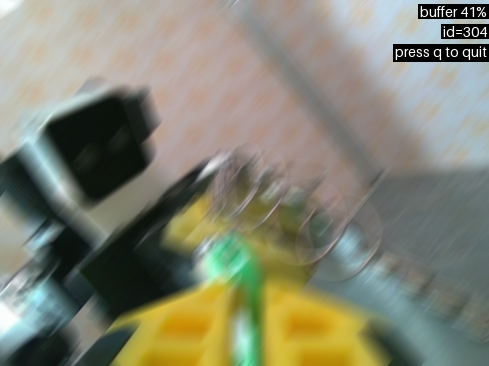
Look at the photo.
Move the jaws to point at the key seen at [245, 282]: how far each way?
Left: 0.001 metres, up: 0.008 metres
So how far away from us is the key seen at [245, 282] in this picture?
0.086 metres
